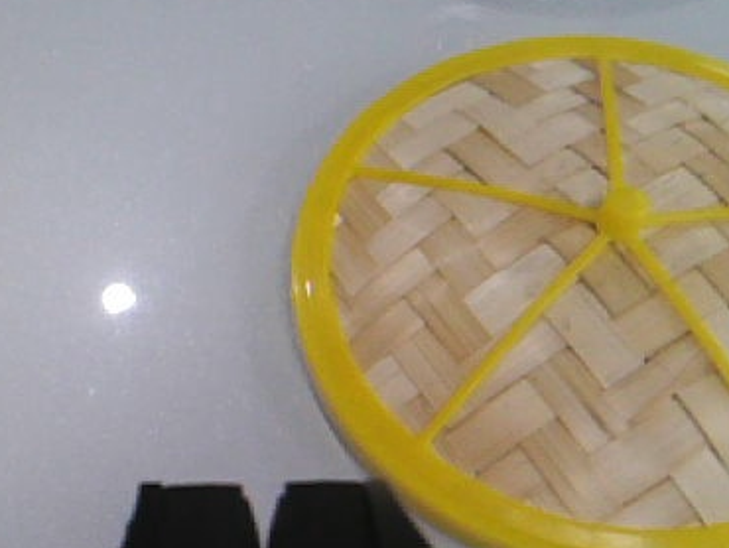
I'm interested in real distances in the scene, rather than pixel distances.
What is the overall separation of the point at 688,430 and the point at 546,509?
0.164 ft

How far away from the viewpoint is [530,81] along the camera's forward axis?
15.37 inches

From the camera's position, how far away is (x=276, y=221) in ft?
1.26

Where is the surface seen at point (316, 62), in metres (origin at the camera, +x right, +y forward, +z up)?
(-0.021, 0.430, 0.093)

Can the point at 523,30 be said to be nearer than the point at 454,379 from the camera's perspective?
No

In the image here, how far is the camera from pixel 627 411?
0.31 m

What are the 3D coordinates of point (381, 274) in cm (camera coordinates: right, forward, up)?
(0.6, 34.1, 0.0)

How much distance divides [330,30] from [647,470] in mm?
238

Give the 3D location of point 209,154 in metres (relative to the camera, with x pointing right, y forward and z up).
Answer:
(-0.064, 0.401, 0.050)

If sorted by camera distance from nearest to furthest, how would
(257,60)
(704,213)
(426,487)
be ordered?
(426,487) < (704,213) < (257,60)

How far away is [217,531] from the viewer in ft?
0.34

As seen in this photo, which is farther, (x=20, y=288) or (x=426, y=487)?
(x=20, y=288)

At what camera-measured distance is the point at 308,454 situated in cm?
33.1

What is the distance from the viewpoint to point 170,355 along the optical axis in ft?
1.15

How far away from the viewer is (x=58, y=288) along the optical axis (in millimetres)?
364

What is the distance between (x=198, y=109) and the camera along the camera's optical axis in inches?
16.30

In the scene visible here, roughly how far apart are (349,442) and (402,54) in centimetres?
18.7

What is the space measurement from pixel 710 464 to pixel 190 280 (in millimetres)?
189

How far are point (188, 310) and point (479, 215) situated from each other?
0.11 meters

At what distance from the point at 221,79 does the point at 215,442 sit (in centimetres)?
17.0

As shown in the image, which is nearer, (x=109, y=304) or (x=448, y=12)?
(x=109, y=304)

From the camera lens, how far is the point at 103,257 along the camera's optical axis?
373 millimetres

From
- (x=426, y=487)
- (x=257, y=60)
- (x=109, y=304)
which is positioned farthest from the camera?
(x=257, y=60)
